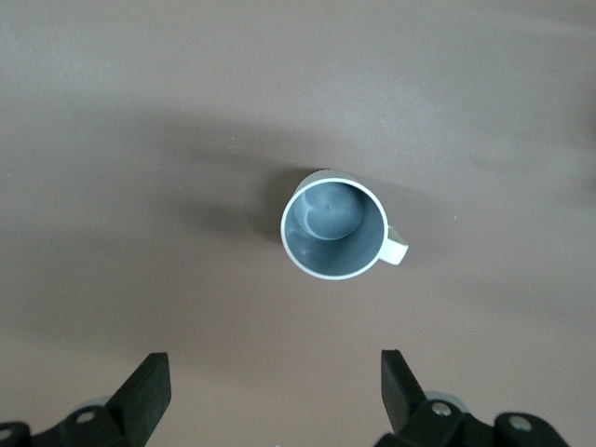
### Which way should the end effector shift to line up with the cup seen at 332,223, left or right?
Right.

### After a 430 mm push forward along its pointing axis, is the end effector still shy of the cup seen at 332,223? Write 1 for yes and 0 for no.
0

